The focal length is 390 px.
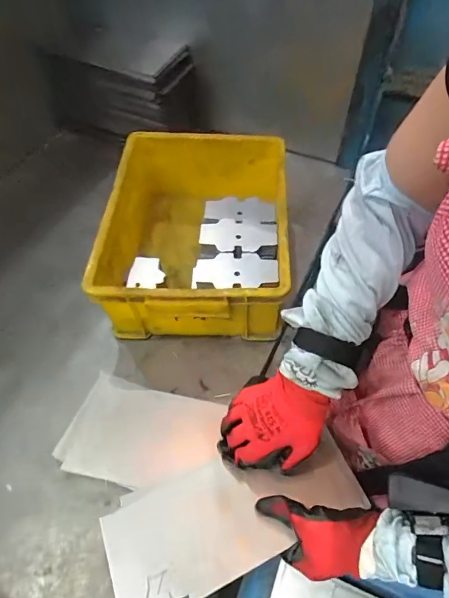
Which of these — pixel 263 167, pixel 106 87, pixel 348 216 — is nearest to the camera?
pixel 348 216

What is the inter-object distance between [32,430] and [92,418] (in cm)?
7.7

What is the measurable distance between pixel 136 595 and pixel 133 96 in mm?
809

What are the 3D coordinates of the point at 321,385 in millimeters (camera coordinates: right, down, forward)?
(97, 86, 372)

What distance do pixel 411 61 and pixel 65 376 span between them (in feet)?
4.661

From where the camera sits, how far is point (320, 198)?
0.789 metres

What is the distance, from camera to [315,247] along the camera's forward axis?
719mm

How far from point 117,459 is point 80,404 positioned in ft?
0.321

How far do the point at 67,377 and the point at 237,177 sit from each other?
43.3 centimetres

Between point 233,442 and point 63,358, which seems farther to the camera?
point 63,358

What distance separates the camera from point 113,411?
521 millimetres

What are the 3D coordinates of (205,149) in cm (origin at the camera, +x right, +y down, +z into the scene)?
(-2.9, -25.2, 67.9)

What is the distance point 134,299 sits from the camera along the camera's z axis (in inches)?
19.83

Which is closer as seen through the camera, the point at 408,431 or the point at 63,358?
the point at 408,431

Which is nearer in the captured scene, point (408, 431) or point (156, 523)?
point (408, 431)

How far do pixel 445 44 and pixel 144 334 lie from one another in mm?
1374

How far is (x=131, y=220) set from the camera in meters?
0.670

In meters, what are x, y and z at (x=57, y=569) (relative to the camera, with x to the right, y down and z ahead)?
(-0.181, 0.300, 0.430)

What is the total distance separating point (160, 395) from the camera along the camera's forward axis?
533 mm

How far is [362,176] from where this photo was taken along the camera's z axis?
35.6 centimetres

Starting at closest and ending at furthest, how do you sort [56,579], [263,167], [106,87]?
1. [56,579]
2. [263,167]
3. [106,87]

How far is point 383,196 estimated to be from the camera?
13.44 inches

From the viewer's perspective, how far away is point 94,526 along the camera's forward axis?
1.471 feet
